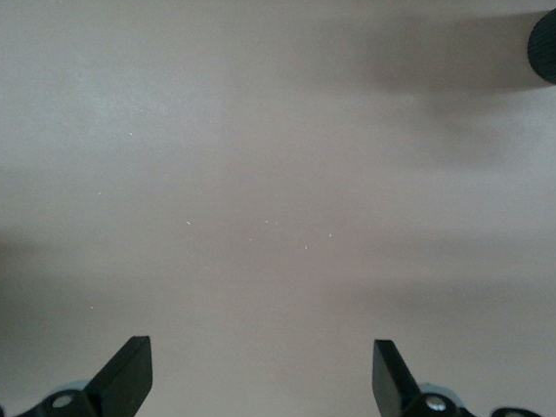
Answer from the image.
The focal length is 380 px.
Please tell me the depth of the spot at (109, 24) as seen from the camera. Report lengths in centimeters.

The depth is 50.6 centimeters.

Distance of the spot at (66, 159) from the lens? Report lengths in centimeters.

It's roughly 53.3 centimeters from the lens.

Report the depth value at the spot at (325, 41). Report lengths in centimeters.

About 49.6 centimeters from the camera.

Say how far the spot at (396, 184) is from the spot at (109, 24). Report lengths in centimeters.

Close to 43.9 centimeters.

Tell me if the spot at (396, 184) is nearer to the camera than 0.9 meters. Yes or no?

yes

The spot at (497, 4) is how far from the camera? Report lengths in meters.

Its depth is about 0.479 meters.

